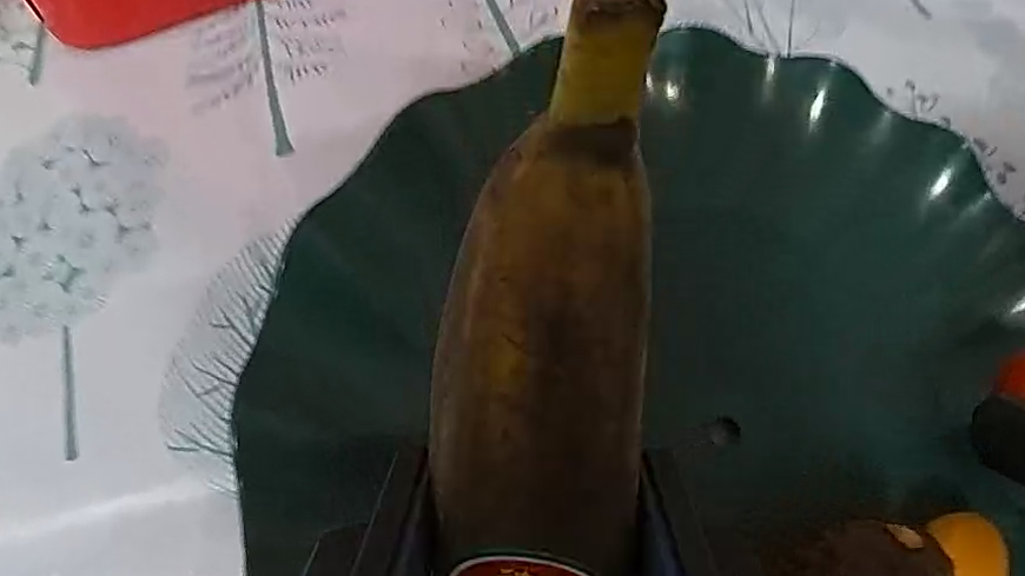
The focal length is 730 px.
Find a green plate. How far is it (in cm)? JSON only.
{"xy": [844, 284], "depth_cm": 20.1}
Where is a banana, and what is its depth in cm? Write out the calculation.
Position in the image: (536, 412)
Opposite edges: (430, 458), (637, 465)
Span in pixels = sqrt((637 - 430)^2 + (465 - 458)^2) = 207 px
Physical span ≈ 2.9 cm
Depth = focal length * physical span / span in pixels = 730 * 2.9 / 207 = 10.2 cm
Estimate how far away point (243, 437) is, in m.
0.156
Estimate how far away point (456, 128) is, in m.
0.199
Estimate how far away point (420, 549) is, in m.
0.098
